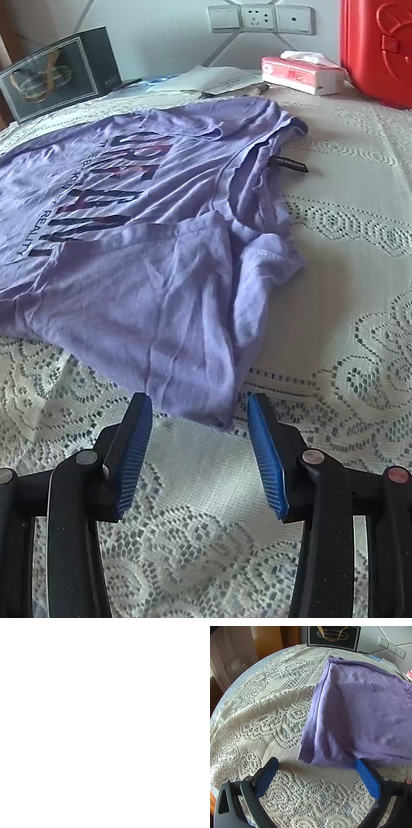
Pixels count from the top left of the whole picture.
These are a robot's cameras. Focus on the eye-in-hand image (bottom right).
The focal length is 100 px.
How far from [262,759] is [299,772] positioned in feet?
0.18

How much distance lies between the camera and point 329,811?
78 mm

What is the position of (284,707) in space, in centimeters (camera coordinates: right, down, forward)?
(-4.6, -3.4, 16.0)

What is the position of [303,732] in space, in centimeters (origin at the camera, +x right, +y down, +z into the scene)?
(-1.0, 0.7, 11.6)

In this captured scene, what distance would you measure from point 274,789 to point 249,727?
4.31 inches

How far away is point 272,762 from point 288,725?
6.1 centimetres

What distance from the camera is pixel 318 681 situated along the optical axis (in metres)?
0.20

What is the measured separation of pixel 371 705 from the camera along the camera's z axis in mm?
153

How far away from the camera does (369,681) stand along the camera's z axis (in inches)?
7.86

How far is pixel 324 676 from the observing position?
19.4 cm

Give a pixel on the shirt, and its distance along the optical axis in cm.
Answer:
(366, 713), 14.1 cm

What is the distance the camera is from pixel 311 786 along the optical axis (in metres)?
0.10

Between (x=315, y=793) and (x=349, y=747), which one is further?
(x=349, y=747)

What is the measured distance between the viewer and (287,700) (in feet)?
0.53

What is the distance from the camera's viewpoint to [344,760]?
0.10 m

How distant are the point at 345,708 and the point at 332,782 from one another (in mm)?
110

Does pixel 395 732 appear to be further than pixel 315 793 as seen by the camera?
Yes

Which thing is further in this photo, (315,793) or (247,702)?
(247,702)
